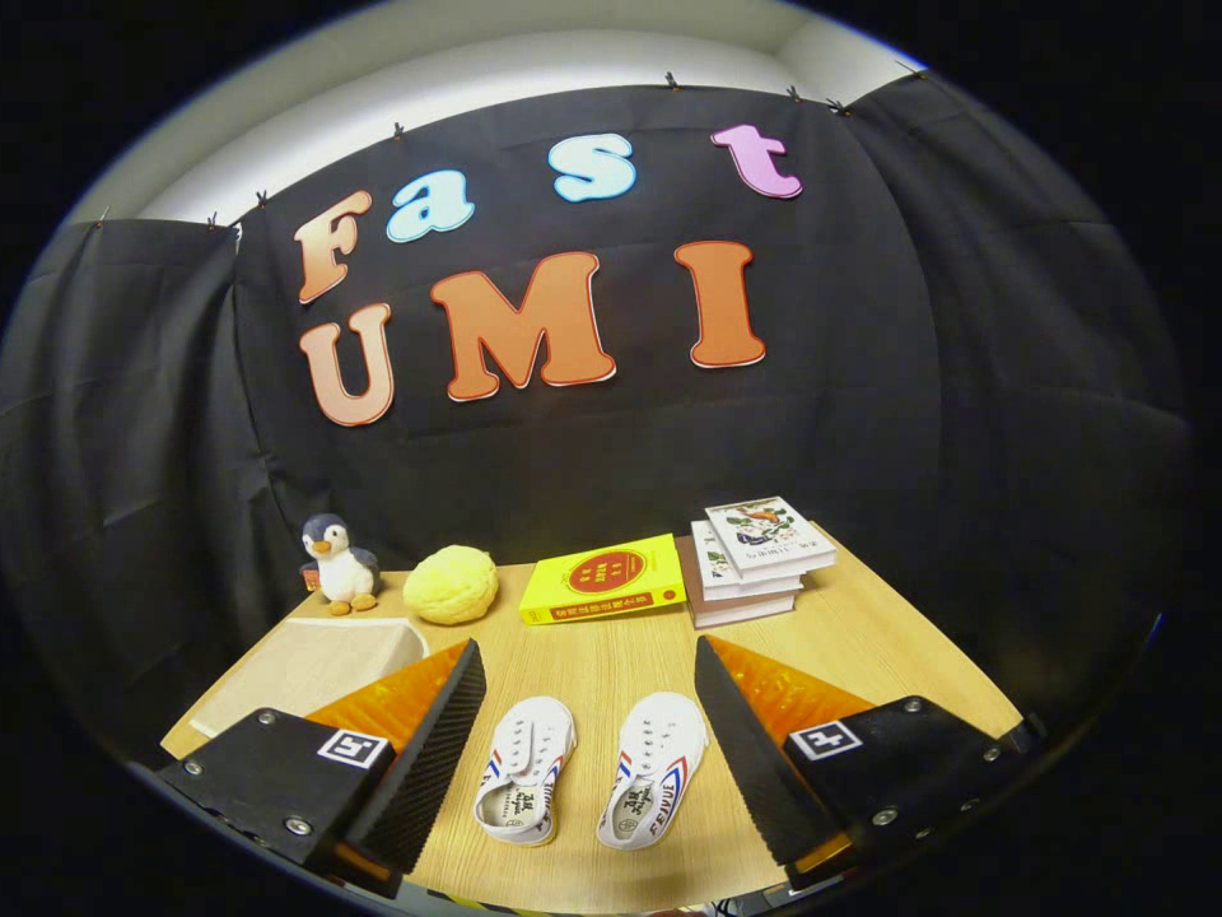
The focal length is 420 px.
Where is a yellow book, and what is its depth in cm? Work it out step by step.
Location: (607, 581)
Edge pixels: (523, 598), (680, 566)
Size in pixels = sqrt((680 - 523)**2 + (598 - 566)**2) = 160 px
Physical size ~ 24.4 cm
Distance from the camera = focal length * physical size / size in pixels = 420 * 24.4 / 160 = 64.0 cm
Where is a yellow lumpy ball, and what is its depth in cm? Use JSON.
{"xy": [449, 587], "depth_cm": 61.1}
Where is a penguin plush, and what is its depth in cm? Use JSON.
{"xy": [348, 564], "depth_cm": 69.4}
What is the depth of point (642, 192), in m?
0.69
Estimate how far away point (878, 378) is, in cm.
73.4
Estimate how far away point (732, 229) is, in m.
0.69
